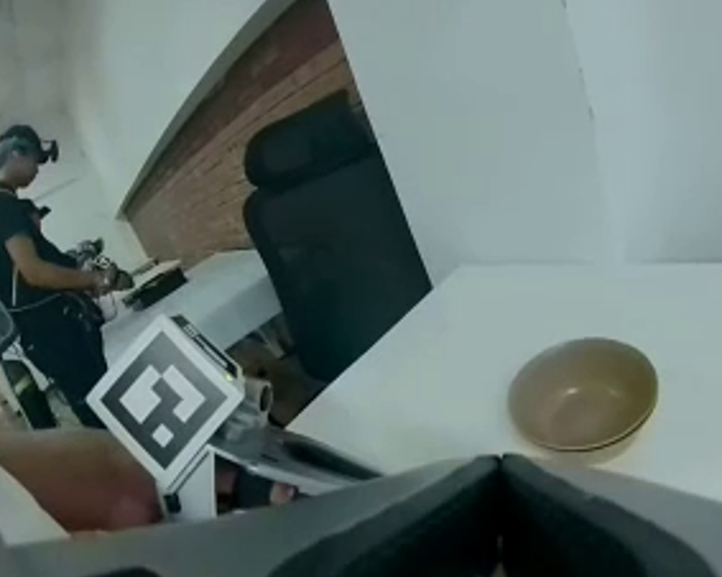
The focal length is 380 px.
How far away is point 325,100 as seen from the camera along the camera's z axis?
2.923ft

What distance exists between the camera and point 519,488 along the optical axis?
0.286ft

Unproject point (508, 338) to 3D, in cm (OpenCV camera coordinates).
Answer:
(17.4, 6.2, 43.6)

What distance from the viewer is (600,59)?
14.90 inches

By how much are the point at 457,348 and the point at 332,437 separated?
181 millimetres

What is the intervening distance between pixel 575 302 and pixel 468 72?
0.351m

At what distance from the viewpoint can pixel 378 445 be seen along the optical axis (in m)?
0.389

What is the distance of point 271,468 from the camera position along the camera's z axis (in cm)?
21.0

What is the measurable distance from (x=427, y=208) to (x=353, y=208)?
0.920 ft

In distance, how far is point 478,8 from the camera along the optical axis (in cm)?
41.5

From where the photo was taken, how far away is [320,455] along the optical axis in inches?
10.94

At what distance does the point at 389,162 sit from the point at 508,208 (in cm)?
25.4

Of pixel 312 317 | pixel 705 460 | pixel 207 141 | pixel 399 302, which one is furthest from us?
pixel 207 141

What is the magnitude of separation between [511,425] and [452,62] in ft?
1.568

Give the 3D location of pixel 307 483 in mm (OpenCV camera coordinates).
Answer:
(-34, 108, 214)

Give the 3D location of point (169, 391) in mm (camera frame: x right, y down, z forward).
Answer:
(-100, 52, 202)

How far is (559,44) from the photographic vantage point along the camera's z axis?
0.360 metres

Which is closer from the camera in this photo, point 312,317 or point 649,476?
point 649,476

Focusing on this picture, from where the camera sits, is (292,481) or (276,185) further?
(276,185)

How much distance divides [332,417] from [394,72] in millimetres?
515

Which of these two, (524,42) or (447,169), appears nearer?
(524,42)

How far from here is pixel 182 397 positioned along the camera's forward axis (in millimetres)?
201

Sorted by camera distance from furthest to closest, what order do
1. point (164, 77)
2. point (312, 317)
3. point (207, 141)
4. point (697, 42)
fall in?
point (207, 141) > point (164, 77) > point (312, 317) > point (697, 42)
